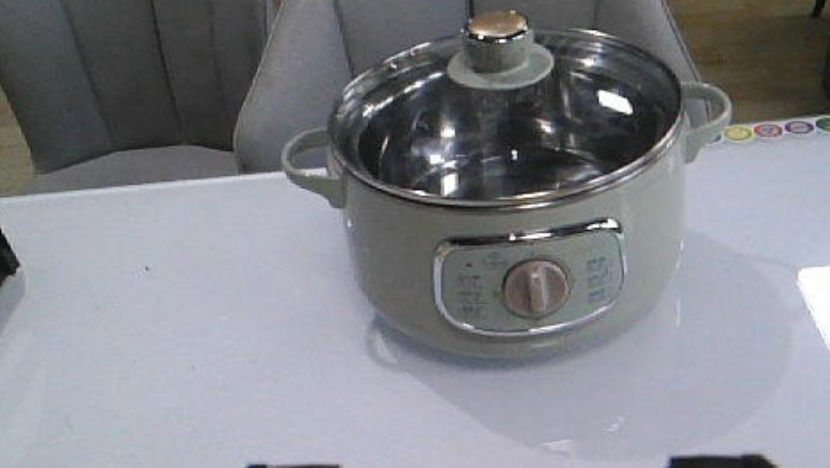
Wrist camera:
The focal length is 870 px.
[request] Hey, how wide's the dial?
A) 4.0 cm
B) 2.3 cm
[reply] A)
